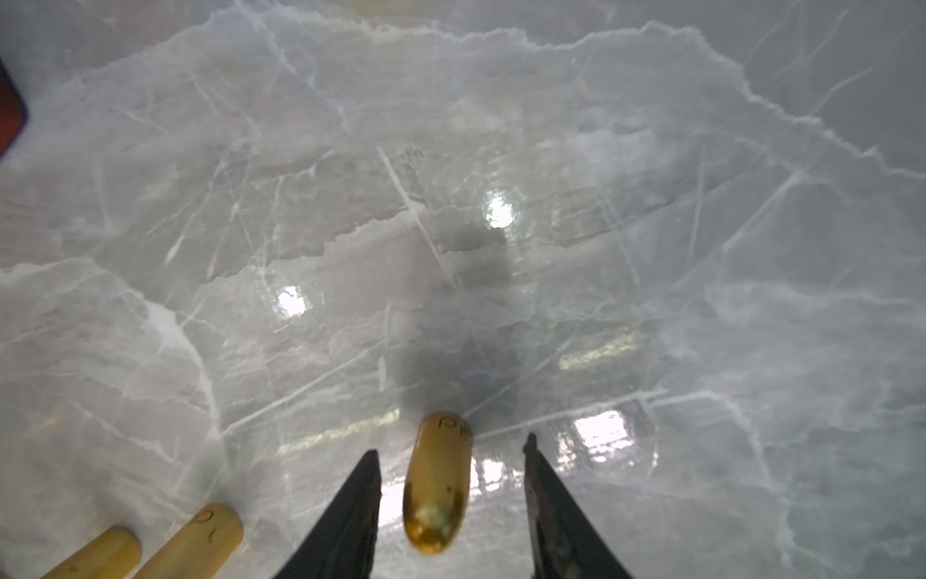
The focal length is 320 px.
1. Measure the sideways offset of the gold tube located at [197, 549] from the jaws. [metres] A rough figure will do.
left by 0.09
2. Robot, how far up or down in your own frame do you need to shift to line up with the gold tube located at [197, 549]? [metres] A rough figure will do.
down by 0.04
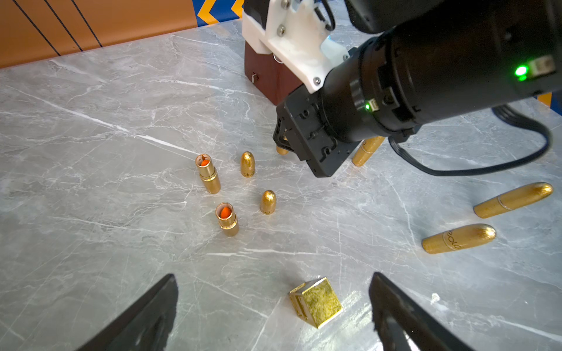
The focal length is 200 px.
3. Measure the sideways offset of the small yellow cube from the jaws. [metres] A rough figure will do.
right by 0.03
4. Robot, how far up or down in your own frame do you need to shift to line up with the small yellow cube? [metres] A rough figure will do.
down by 0.05
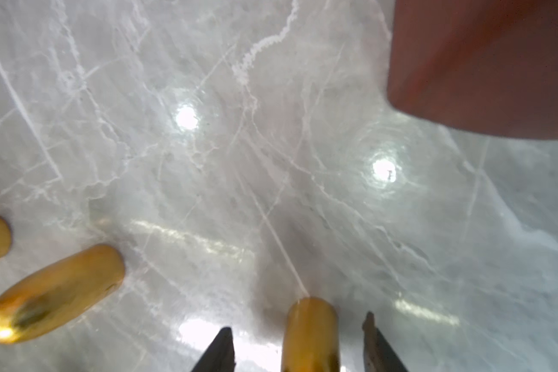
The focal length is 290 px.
5. Measure the sideways offset of the glittery gold bullet-shaped lipstick located at [64, 288] from the jaws. [metres] A rough figure will do.
left by 0.07
6. Robot, how far up or down in your own frame do you need to shift to line up with the glittery gold bullet-shaped lipstick located at [64, 288]? [metres] A rough figure will do.
up by 0.02
